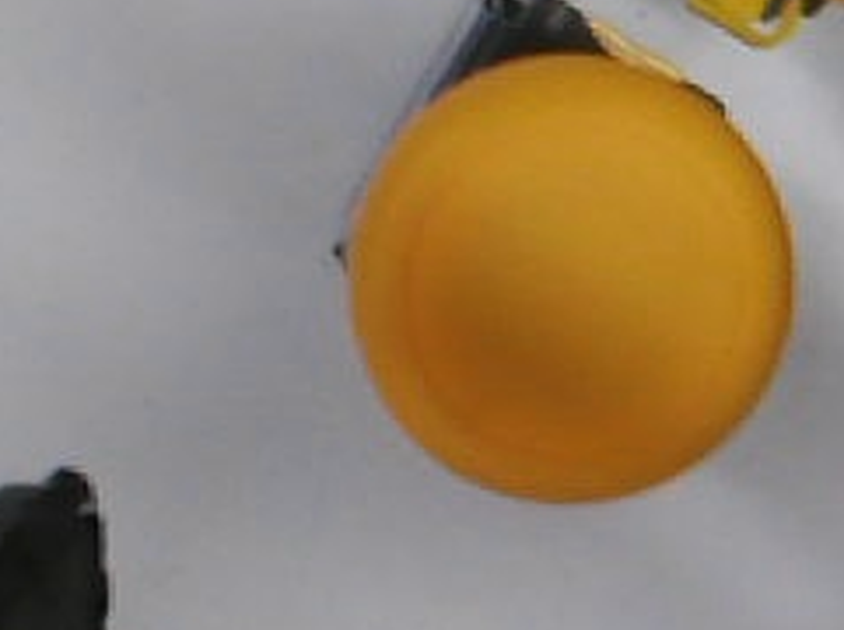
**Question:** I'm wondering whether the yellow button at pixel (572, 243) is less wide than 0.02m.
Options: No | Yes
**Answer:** No

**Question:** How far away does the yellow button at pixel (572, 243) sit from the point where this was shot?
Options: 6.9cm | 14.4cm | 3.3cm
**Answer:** 14.4cm

